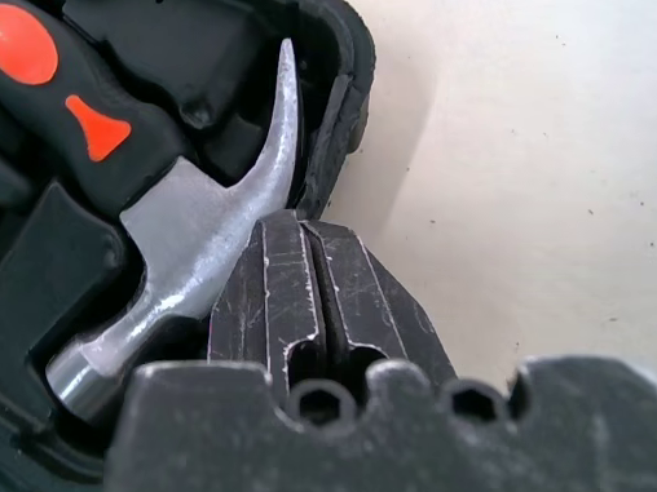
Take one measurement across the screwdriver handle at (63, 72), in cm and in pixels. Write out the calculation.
True size ≈ 3.0 cm
Edges: (16, 120), (90, 45)
Size in the image = √((90 − 16)² + (120 − 45)²) = 105 px
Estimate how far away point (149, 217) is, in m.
0.12
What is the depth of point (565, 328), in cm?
11.9
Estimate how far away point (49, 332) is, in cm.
12.5
